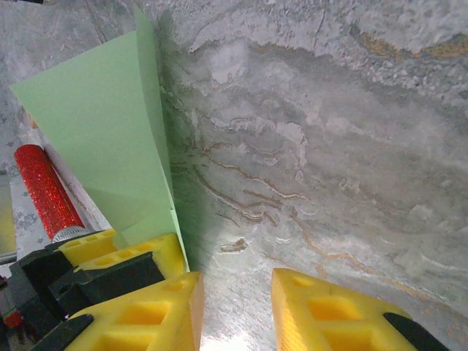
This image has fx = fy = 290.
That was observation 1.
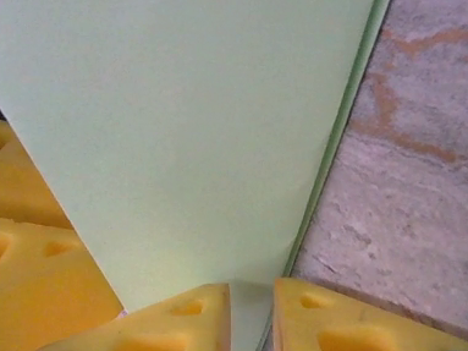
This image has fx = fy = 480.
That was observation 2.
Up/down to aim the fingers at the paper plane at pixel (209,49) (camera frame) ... Up
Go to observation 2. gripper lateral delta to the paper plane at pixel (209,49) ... Left by 0.7 centimeters
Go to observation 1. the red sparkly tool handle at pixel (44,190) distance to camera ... 37.1 centimeters
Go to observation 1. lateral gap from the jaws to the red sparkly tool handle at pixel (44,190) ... Left by 25.0 centimeters
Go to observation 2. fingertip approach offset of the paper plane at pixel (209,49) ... 1.0 centimeters
